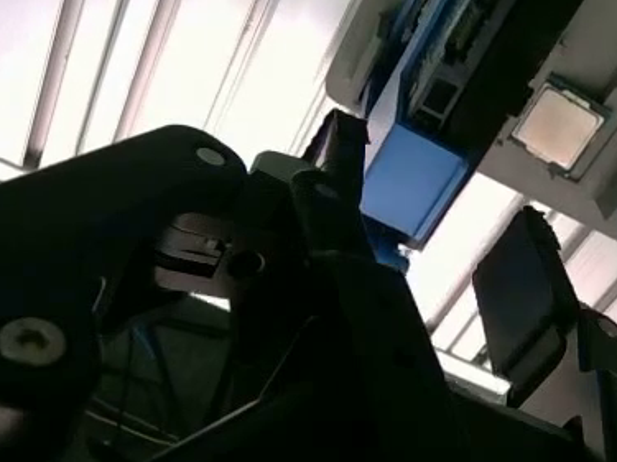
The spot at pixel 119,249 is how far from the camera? 8.6 centimeters
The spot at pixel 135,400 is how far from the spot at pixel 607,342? 162.1 centimeters
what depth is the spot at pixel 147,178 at 9.7 centimeters
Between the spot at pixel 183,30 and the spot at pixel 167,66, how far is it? 2.1 centimeters
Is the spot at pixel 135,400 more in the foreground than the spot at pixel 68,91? No
